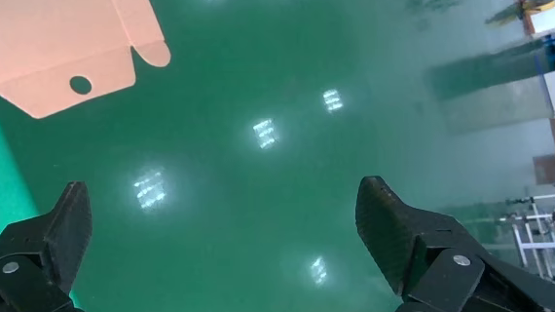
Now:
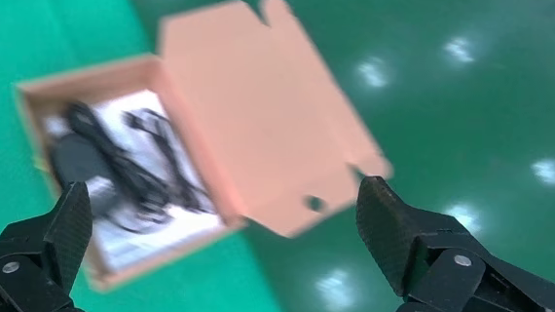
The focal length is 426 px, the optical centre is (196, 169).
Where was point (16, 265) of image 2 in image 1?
on the gripper
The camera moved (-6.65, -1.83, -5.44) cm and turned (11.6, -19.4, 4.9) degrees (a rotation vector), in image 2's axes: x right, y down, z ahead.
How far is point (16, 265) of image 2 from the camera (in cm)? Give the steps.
In image 1: it moves with the camera, so can't triangulate
Depth ~ 10.0 cm
